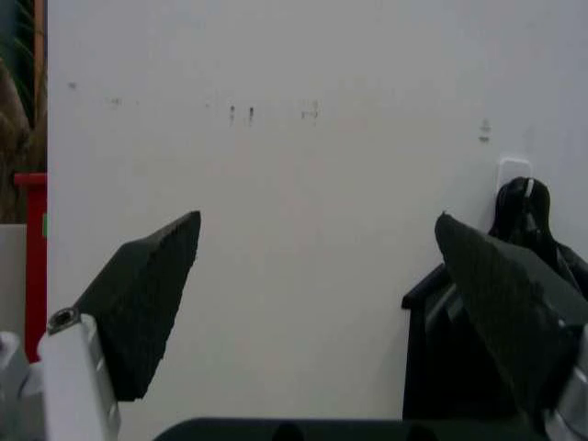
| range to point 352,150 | 469 mm. |
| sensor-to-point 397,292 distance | 480 mm. |
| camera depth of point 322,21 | 459 mm. |
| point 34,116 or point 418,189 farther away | Point 34,116. |
